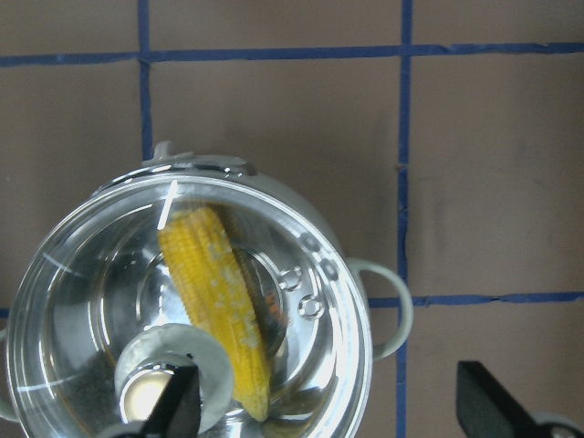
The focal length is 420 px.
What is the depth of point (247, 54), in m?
0.387
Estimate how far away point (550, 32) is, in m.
0.388
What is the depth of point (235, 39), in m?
0.386
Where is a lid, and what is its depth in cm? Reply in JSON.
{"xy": [91, 311], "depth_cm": 33.3}
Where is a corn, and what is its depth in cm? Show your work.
Pixel: (214, 293)
Edges: (181, 213), (267, 413)
Size in the image = √((267 - 181)² + (413 - 213)²) = 218 px
True size ≈ 17.9 cm
Distance from the camera = focal length · true size / size in the image = 420 · 17.9 / 218 = 34.5 cm
